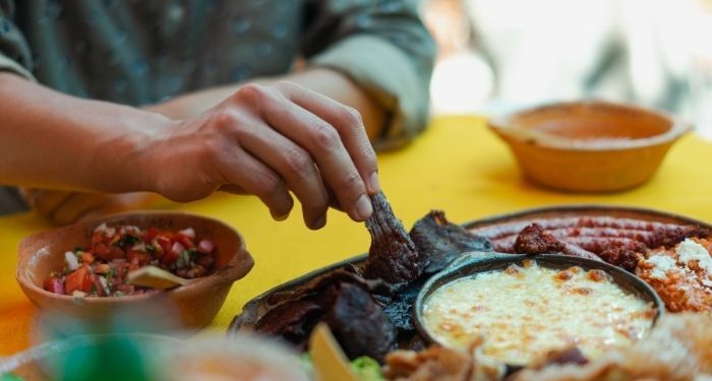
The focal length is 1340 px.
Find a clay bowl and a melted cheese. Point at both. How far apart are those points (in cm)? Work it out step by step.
Clay bowl: at (543, 260), depth ≈ 76.8 cm
Melted cheese: at (536, 312), depth ≈ 71.6 cm
Offset across the image ≈ 2.7 cm
Depth offset = 76.8 - 71.6 = 5.2 cm
Distance = √(offset across the image² + depth offset²) = √(2.7² + 5.2²) = 5.9 cm
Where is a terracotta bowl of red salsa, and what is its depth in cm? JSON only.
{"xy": [132, 301], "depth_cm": 73.1}
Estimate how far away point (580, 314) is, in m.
0.71
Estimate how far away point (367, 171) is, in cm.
76.7
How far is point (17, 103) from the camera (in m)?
0.88
